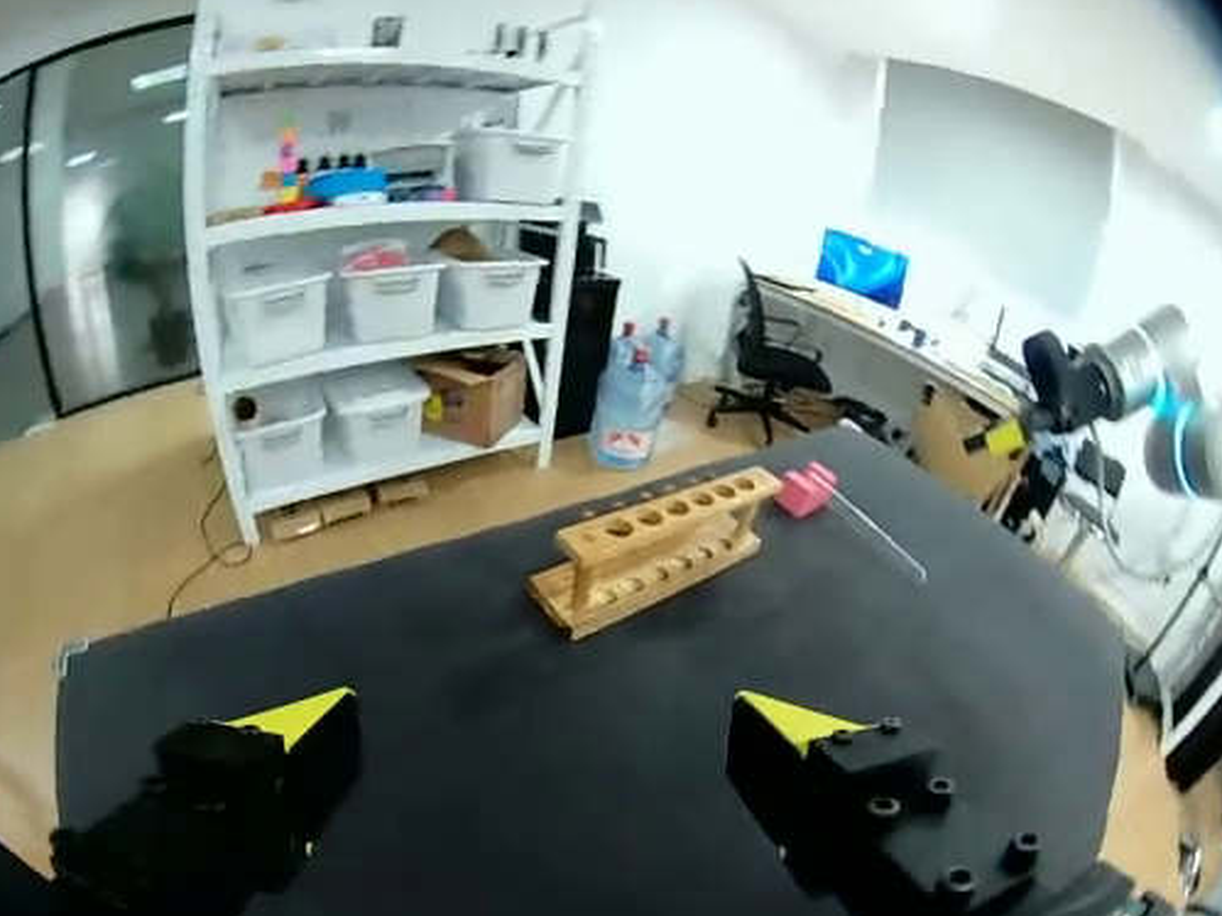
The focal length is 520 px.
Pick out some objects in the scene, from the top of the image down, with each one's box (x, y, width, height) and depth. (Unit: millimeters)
- white plastic storage bin: [455, 130, 113, 73]; 1243 mm
- computer monitor: [815, 230, 94, 79]; 2303 mm
- white plastic storage bin: [438, 250, 111, 81]; 1504 mm
- white plastic storage bin: [220, 257, 111, 110]; 1181 mm
- black office chair: [705, 260, 128, 186]; 2169 mm
- white plastic storage bin: [338, 260, 105, 83]; 1362 mm
- white desk: [757, 274, 267, 142]; 2262 mm
- large blue water bottle: [647, 316, 39, 73]; 2364 mm
- large blue water bottle: [590, 345, 74, 125]; 1907 mm
- brown cardboard box: [414, 350, 113, 96]; 1690 mm
- white plastic storage bin: [323, 365, 108, 98]; 1524 mm
- white plastic storage bin: [228, 382, 98, 110]; 1383 mm
- wooden test tube rack: [529, 468, 250, 171]; 448 mm
- pink plastic block: [776, 470, 57, 49]; 562 mm
- brown cardboard box: [372, 475, 57, 32]; 1772 mm
- brown cardboard box: [318, 487, 54, 40]; 1654 mm
- brown cardboard box: [260, 502, 66, 39]; 1582 mm

